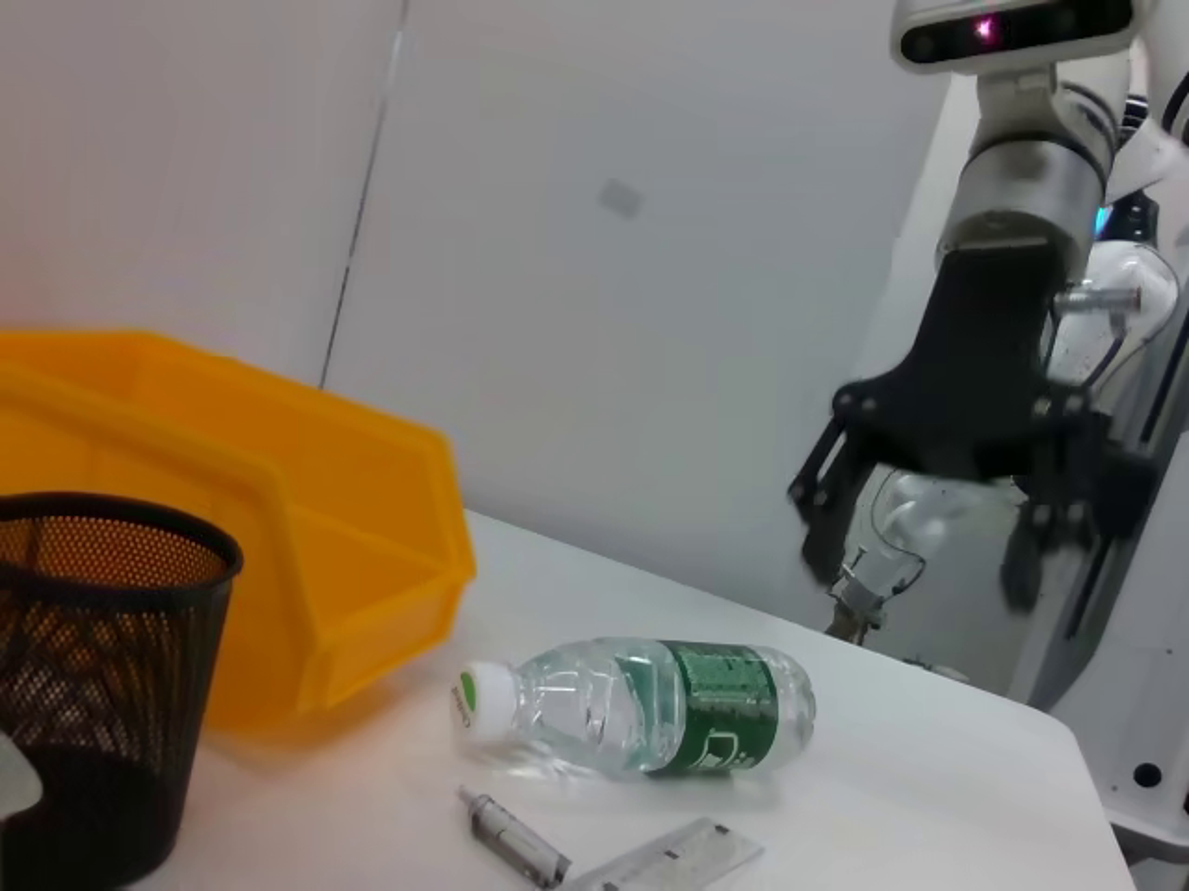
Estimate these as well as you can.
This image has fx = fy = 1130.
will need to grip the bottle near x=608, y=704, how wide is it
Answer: 58mm
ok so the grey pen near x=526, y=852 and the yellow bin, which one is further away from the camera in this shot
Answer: The yellow bin
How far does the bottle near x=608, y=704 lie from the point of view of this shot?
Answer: 496mm
